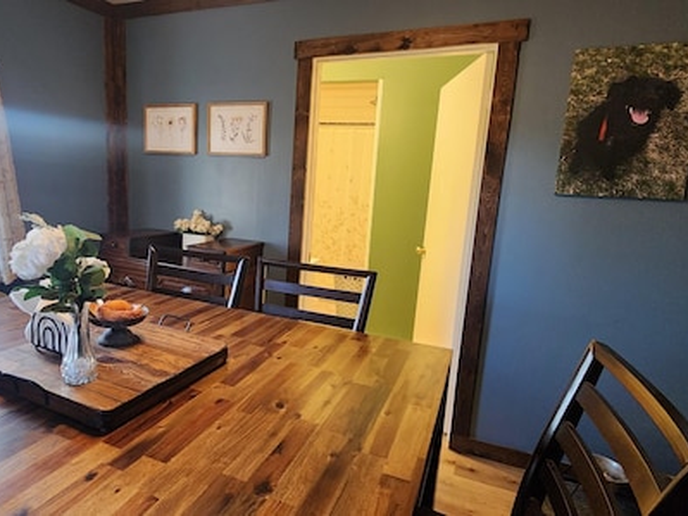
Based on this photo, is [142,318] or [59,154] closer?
[142,318]

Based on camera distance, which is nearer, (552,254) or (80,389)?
(80,389)

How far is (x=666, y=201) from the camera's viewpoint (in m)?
2.10

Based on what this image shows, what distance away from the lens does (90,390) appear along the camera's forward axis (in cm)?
93

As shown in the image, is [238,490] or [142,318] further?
[142,318]

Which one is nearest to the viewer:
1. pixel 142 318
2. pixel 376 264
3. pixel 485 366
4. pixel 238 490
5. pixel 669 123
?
pixel 238 490

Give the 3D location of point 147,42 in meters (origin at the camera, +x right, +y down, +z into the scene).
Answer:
(-1.32, -1.44, 2.82)

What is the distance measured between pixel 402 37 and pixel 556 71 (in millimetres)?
718

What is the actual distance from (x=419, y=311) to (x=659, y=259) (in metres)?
1.49

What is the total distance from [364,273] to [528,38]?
1.35 m

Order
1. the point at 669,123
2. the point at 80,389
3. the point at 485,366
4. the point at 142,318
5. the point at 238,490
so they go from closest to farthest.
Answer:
the point at 238,490 → the point at 80,389 → the point at 142,318 → the point at 669,123 → the point at 485,366

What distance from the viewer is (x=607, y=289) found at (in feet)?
7.27

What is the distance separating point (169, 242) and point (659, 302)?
8.75ft

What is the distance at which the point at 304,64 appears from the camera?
251 cm

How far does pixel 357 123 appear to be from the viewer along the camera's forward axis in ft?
11.5

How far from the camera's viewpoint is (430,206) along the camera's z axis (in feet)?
10.6

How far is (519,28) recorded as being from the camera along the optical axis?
7.08ft

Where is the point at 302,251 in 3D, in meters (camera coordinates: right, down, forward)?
(-0.27, -0.04, 2.70)

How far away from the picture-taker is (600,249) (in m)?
2.20

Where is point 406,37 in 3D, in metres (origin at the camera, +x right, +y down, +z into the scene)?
(0.29, -1.10, 2.30)

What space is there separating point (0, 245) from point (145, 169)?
41.3 inches

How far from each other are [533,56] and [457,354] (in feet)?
4.83

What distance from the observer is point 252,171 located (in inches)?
108
